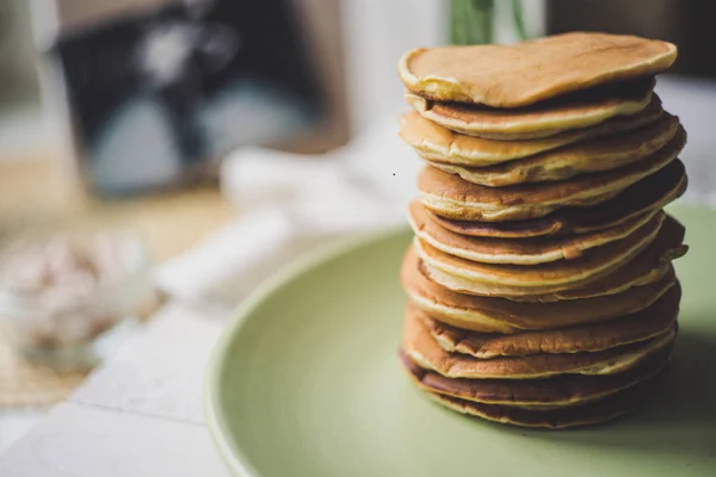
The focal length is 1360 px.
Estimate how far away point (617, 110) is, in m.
0.472
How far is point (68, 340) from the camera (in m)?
0.706
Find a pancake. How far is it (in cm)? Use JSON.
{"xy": [520, 310], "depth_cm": 51.3}
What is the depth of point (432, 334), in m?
0.535
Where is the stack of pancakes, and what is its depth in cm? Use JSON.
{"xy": [542, 227], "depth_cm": 49.2}
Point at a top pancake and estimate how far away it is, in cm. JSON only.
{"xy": [530, 68], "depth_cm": 49.5}
